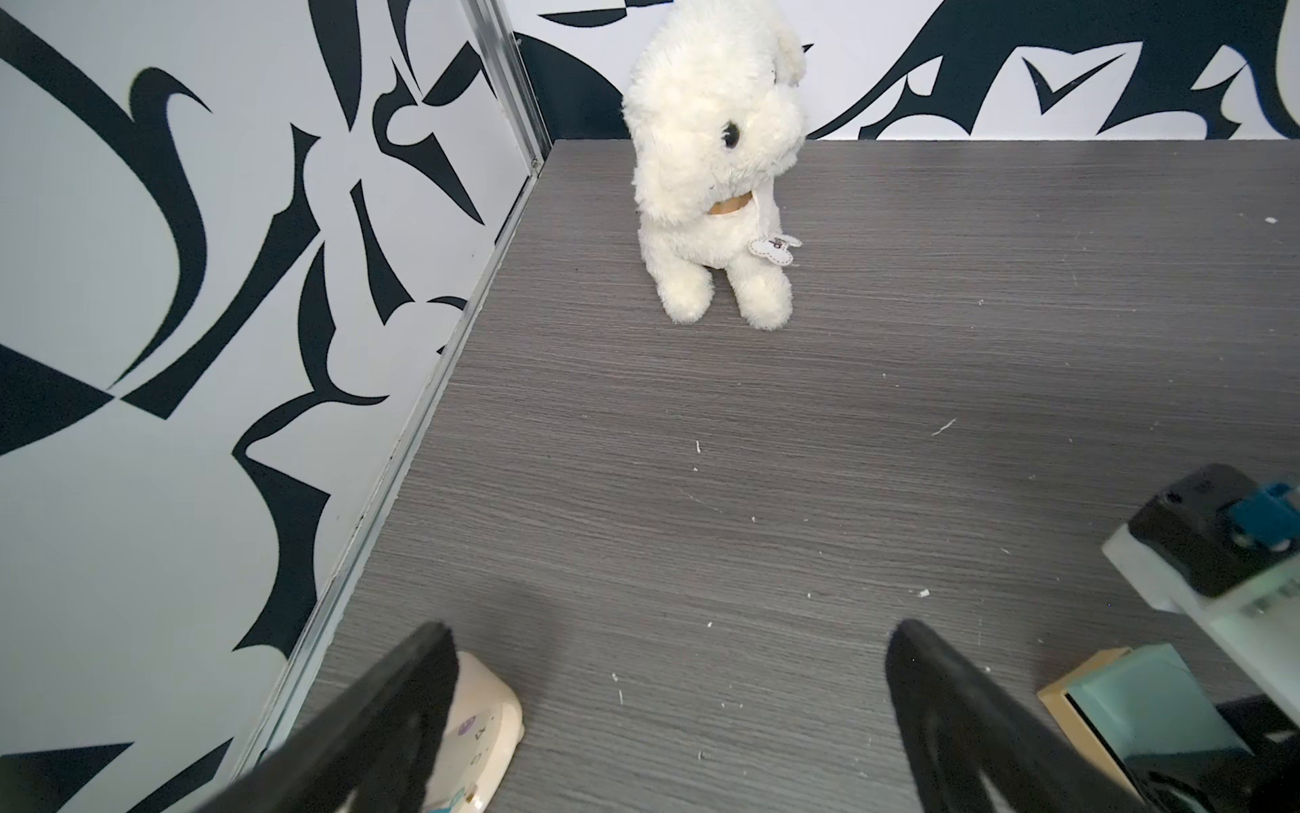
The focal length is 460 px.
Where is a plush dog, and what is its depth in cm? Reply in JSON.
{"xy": [711, 103], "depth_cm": 25.9}
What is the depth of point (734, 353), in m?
0.402
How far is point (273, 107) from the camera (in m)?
0.329
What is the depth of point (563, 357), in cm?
42.7
